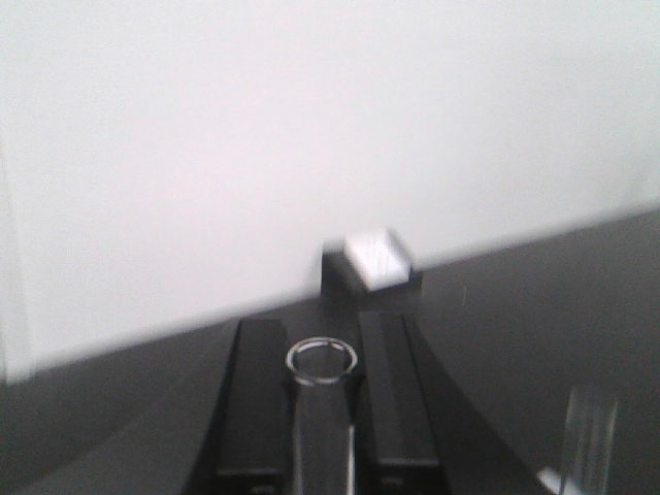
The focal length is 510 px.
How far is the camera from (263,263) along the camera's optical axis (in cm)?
78.0

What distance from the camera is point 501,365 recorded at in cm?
59.8

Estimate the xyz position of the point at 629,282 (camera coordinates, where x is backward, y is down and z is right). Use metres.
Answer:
(-0.850, 0.091, 0.515)

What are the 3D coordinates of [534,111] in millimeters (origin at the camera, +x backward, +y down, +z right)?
(-1090, -245, 460)

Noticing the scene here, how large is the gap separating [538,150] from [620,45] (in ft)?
1.21

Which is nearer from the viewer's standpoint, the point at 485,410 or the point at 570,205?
the point at 485,410

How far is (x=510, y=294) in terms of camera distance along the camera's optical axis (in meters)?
0.81

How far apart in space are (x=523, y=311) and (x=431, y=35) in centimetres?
48.3

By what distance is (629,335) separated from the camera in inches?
26.18

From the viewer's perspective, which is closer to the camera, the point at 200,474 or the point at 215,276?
the point at 200,474

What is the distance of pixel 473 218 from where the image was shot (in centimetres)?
105.1

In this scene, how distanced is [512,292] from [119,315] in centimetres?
59.0

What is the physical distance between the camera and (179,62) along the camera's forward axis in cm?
64.5

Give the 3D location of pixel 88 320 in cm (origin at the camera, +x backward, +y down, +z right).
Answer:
(-64.5, 11.8, -28.9)

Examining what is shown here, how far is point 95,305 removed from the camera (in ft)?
2.12

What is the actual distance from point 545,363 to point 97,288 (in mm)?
551

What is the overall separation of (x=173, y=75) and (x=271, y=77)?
5.56 inches

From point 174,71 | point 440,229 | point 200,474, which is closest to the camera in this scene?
point 200,474

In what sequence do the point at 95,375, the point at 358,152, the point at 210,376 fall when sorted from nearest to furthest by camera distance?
the point at 210,376, the point at 95,375, the point at 358,152

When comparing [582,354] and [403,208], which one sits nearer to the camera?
[582,354]

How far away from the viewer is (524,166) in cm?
111.3

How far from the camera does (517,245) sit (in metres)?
1.06

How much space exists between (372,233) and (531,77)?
1.634 ft
